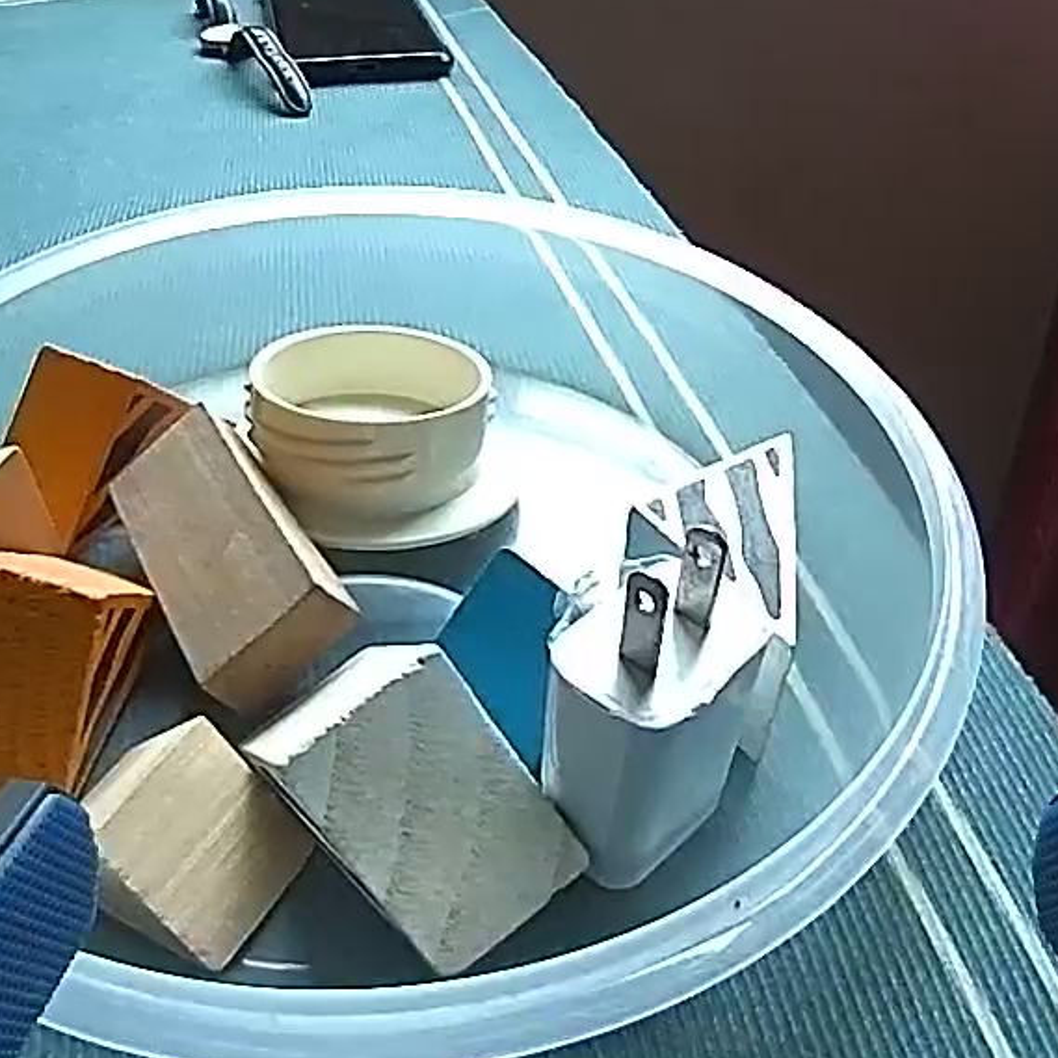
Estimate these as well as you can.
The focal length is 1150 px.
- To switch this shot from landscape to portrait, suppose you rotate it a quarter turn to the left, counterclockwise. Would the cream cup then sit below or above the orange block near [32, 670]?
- above
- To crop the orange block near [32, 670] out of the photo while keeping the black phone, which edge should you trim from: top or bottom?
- bottom
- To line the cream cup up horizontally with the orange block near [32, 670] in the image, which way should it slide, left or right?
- left
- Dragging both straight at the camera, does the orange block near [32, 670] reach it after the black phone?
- no
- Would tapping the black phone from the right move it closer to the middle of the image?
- no
